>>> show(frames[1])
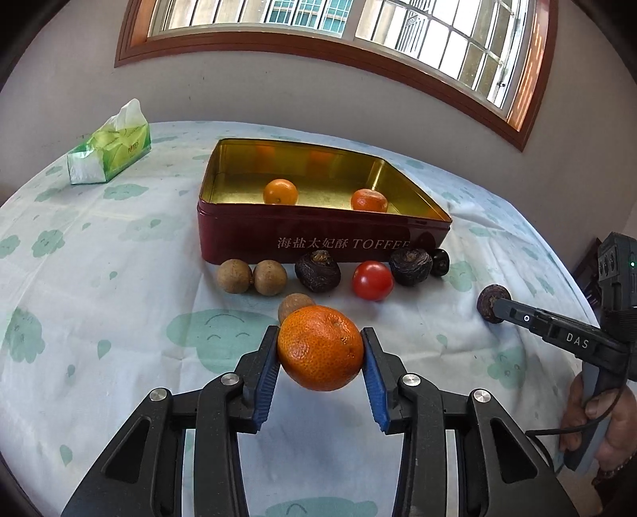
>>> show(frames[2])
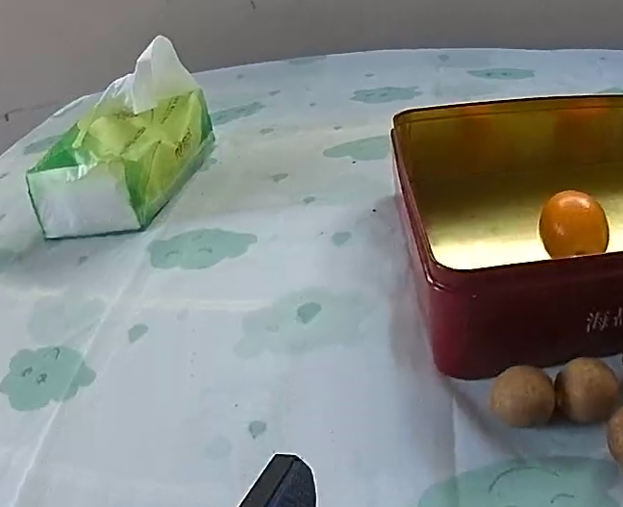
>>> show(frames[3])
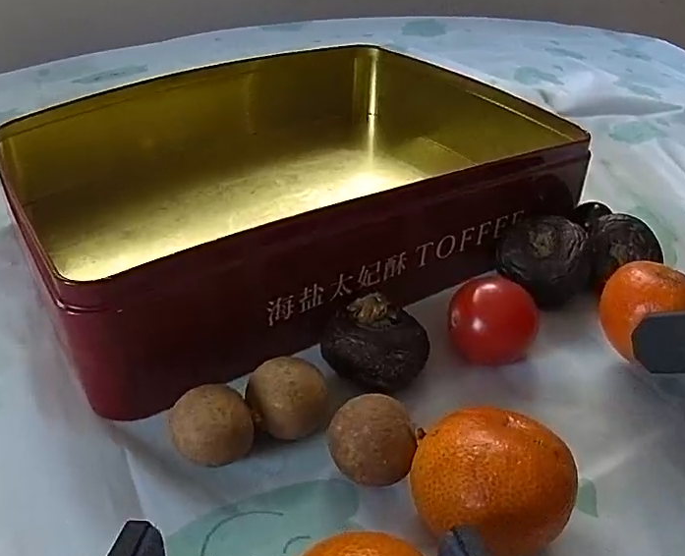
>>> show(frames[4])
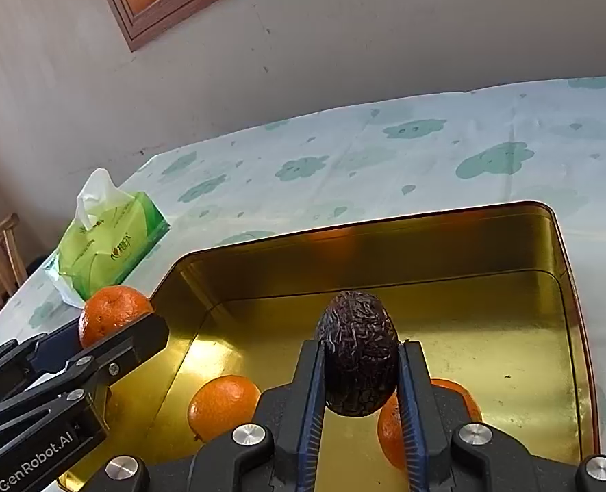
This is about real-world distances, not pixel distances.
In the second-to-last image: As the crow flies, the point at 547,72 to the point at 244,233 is 48 centimetres.
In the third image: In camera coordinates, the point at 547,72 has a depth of 55 centimetres.
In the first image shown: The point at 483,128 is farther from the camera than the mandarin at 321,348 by 53 centimetres.
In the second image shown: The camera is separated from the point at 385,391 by 23 centimetres.
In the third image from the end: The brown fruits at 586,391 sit 18 centimetres from the camera.
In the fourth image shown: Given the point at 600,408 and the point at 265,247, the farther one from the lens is the point at 265,247.
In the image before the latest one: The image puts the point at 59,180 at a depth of 30 centimetres.
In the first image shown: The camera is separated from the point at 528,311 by 15 centimetres.
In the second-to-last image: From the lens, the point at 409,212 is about 21 centimetres away.
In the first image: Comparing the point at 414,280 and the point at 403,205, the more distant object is the point at 403,205.
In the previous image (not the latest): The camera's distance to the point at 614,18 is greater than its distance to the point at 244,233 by 76 centimetres.
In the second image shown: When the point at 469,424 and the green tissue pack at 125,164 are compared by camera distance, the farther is the green tissue pack at 125,164.
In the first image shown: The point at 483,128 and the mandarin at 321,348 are 96 centimetres apart.
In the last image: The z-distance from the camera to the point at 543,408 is 15 centimetres.
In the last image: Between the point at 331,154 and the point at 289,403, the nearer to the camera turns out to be the point at 289,403.
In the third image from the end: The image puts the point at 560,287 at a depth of 20 centimetres.
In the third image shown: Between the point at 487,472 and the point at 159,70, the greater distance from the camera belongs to the point at 159,70.
